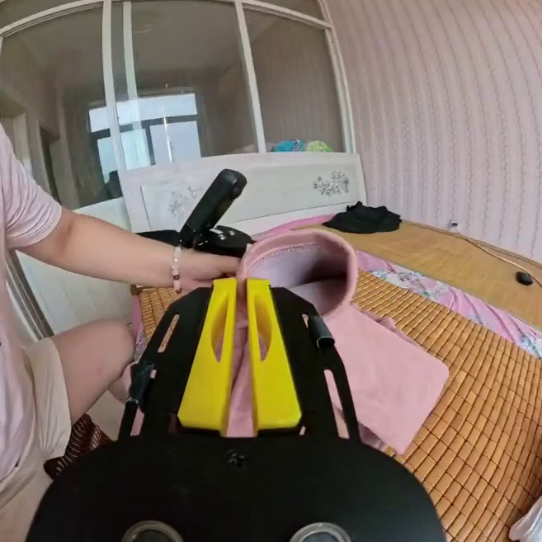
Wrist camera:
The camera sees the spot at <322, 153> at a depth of 143cm.
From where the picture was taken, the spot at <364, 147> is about 156cm away.
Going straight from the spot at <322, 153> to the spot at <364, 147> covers 42cm.
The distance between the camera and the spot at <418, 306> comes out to 59cm.
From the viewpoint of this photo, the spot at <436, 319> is 52cm away.
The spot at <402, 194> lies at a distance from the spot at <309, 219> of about 71cm.
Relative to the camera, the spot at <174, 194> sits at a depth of 107cm.
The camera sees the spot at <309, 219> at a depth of 148cm.
